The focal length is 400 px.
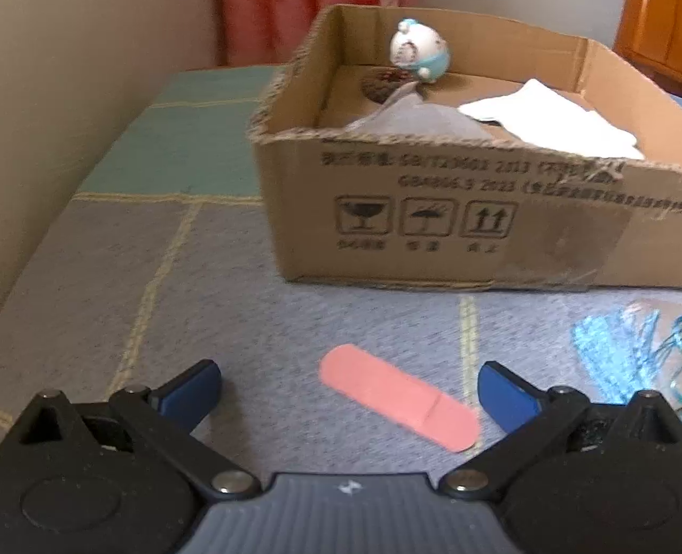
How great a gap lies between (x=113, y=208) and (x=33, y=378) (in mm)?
119

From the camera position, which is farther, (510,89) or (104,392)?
(510,89)

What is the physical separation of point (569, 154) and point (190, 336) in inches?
6.62

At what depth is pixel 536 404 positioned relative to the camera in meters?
0.097

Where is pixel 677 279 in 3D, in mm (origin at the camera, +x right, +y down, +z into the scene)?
(186, 2, 162)

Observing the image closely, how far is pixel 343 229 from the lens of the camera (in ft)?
0.504

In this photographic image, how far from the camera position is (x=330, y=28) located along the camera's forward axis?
0.268 meters

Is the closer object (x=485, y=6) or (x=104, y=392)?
(x=104, y=392)

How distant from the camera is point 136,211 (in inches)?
8.58

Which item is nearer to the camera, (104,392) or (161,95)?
(104,392)

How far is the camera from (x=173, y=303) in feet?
0.577

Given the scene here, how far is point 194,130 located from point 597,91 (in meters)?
0.353

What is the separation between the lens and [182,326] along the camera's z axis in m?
0.168

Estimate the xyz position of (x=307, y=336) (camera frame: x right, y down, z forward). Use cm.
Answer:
(-1.4, 2.5, 16.5)

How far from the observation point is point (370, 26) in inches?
11.56

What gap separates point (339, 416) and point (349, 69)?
0.951ft

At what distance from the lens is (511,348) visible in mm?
159

